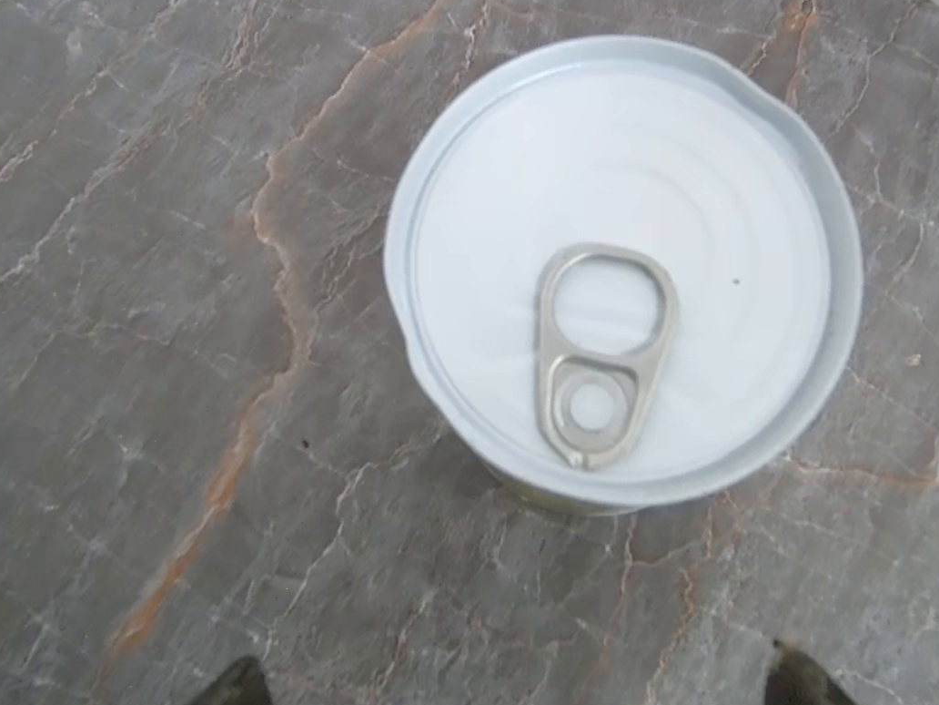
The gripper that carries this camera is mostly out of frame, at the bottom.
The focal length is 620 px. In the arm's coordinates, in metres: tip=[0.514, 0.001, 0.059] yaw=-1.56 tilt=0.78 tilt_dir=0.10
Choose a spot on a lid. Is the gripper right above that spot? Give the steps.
Lid: at (615, 139)
Where the gripper would land: (531, 646)
Gap right in the picture ≈ 0.019 m
Gap up in the picture ≈ 0.084 m
Picture right, in the arm's axes = (cos(yaw), sin(yaw)) = (cos(-1.56), sin(-1.56)) = (0.011, -1.000)
Picture up, in the arm's axes = (-sin(yaw), cos(yaw)) = (1.000, 0.011)
Move = gap right * picture right + gap up * picture up = 0.019 * (0.011, -1.000) + 0.084 * (1.000, 0.011) = (0.084, -0.018) m
Target = tip + move = (0.514, 0.001) + (0.084, -0.018) = (0.598, -0.017) m
Distance to move = sqrt(0.084^2 + (-0.018)^2) = 0.086 m
Lined up (within 0.02 m)? 0.086 >= 0.02, so no
